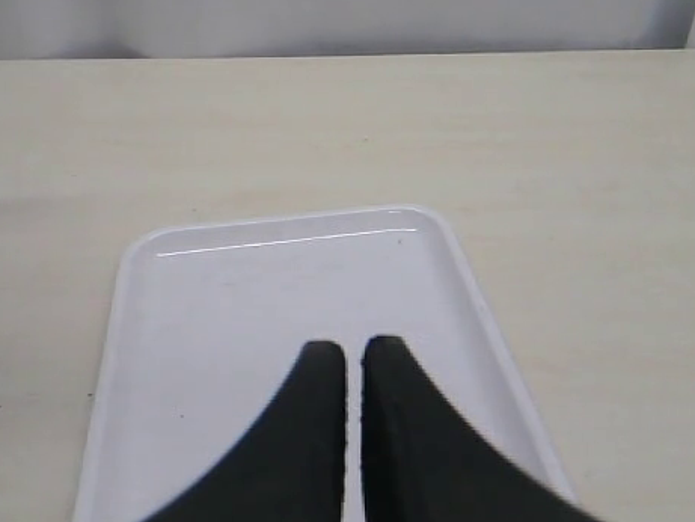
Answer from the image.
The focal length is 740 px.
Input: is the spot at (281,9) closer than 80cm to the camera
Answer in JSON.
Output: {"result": true}
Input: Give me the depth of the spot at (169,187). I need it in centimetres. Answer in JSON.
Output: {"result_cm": 48.9}
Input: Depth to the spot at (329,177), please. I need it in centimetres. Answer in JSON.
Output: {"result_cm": 49.8}
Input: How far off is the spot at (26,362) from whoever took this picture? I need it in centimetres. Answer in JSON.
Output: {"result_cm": 36.9}
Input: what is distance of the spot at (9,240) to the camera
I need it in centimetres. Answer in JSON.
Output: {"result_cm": 44.6}
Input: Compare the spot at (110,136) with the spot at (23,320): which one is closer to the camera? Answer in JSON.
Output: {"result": "spot at (23,320)"}
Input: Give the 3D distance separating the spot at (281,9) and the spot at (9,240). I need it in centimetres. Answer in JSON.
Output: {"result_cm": 30.5}
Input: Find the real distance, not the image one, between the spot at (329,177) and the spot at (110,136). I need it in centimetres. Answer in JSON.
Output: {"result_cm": 17.4}
